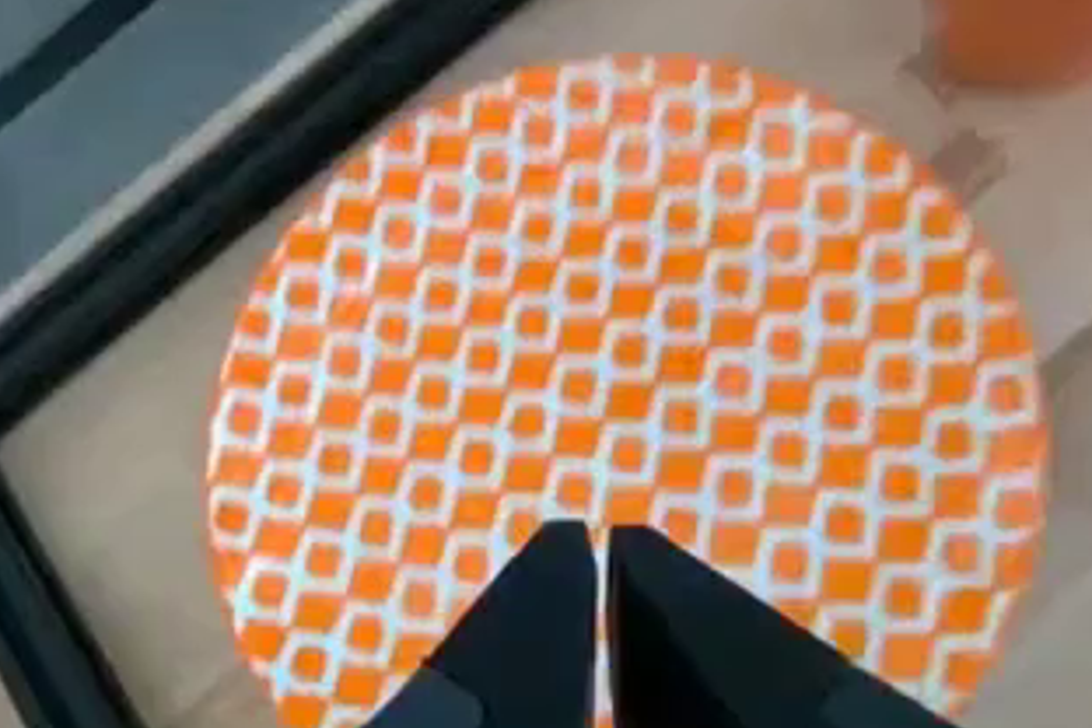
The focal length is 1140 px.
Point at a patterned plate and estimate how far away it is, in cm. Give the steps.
Location: (628, 306)
Endpoints: (216, 421), (1033, 366)
Size in pixels = √((1033 − 216)² + (421 − 366)²) = 819 px
True size ≈ 21.0 cm
Depth = focal length × true size ÷ size in pixels = 1140 × 21.0 ÷ 819 = 29.2 cm
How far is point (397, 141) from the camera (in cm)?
32.5
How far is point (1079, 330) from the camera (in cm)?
28.4
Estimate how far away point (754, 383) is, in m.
0.292
